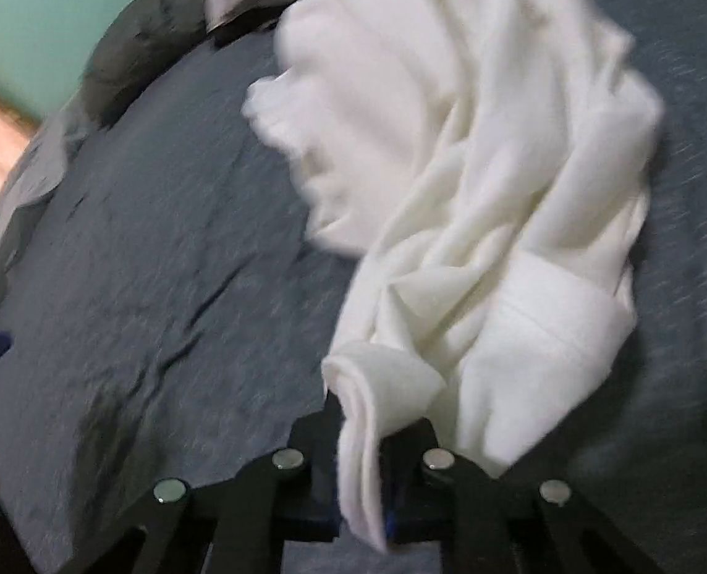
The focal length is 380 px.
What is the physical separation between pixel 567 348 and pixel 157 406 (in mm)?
289

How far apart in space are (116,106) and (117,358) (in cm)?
87.1

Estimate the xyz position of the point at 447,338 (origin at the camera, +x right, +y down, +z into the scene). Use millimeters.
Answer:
(34, 19, 133)

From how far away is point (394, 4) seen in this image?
15.9 centimetres

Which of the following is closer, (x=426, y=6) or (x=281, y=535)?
(x=281, y=535)

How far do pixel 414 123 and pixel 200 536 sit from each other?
0.171 meters

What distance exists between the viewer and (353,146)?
0.183 m

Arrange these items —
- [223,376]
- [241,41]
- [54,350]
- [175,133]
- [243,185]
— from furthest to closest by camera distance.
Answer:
[241,41]
[175,133]
[54,350]
[243,185]
[223,376]

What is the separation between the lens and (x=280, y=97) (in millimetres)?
356

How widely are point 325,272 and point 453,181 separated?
0.364 ft

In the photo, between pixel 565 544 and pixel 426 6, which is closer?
pixel 565 544

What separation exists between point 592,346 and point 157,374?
305mm

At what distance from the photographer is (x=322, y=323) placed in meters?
0.222

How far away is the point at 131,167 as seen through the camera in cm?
54.9

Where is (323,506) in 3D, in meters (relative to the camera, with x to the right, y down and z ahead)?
(-0.006, 0.045, 0.069)

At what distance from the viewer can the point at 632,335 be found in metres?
0.134

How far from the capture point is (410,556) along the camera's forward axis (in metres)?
0.135

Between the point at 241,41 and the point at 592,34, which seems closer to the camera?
the point at 592,34

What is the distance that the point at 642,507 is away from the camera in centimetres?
9.8

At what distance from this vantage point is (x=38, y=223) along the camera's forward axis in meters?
0.882

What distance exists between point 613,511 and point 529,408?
0.222 ft

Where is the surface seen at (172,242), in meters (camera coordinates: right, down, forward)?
(-0.181, -0.044, 0.347)

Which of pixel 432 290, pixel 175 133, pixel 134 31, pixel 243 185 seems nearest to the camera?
pixel 432 290
